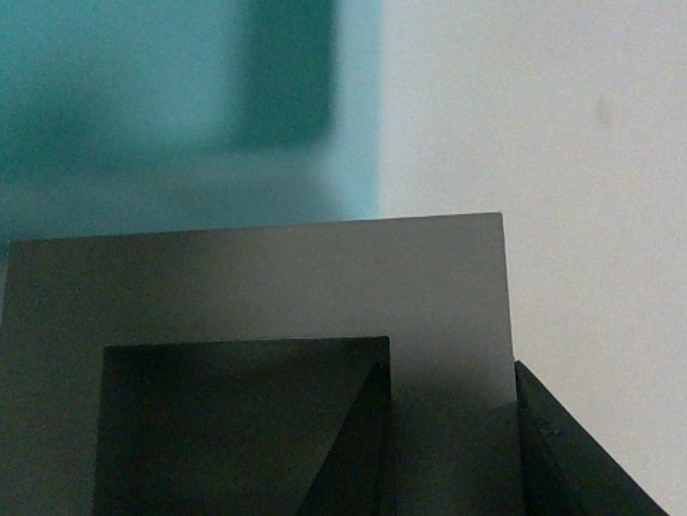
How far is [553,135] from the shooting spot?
282mm

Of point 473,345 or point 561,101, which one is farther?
point 561,101

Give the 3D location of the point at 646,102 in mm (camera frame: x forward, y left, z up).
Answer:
(276, -154, 79)

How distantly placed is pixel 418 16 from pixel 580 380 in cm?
21.7

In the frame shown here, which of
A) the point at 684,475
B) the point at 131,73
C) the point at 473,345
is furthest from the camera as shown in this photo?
the point at 131,73

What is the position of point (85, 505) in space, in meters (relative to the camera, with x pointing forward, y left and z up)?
(0.094, 0.041, -0.040)

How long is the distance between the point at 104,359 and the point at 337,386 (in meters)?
0.04

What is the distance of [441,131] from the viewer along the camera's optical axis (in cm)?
29.7

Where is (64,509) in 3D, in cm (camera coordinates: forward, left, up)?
(9.4, 4.5, -4.1)

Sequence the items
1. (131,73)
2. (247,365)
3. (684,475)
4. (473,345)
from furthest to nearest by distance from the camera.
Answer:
1. (131,73)
2. (684,475)
3. (247,365)
4. (473,345)

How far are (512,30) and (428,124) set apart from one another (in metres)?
0.07

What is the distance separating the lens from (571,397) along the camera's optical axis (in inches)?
9.65

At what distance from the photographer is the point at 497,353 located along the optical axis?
0.09 meters

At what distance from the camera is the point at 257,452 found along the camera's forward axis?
0.11 m

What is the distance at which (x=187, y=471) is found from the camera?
0.11 m

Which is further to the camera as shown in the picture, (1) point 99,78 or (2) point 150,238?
(1) point 99,78

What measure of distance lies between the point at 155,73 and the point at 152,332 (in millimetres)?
258

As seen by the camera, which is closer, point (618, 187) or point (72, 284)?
point (72, 284)

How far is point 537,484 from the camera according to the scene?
79mm

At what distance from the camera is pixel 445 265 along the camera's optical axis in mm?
92

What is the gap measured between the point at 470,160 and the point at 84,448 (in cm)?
23.6

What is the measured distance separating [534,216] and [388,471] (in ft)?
0.72

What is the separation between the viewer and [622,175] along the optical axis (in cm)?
26.8
